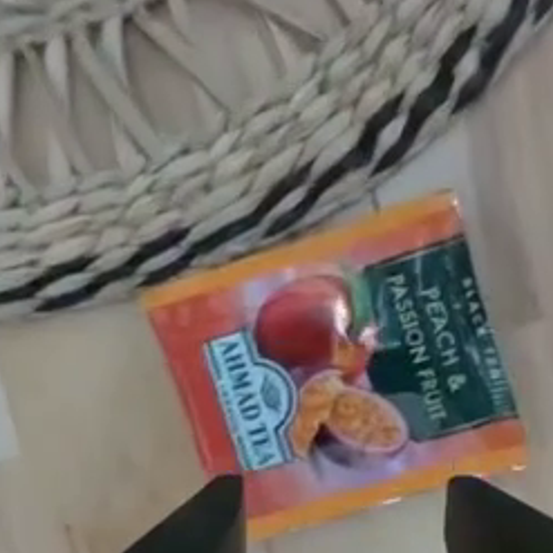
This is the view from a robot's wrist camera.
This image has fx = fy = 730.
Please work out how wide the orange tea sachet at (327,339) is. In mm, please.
Approx. 74 mm

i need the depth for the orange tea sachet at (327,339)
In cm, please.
Approx. 17.3 cm

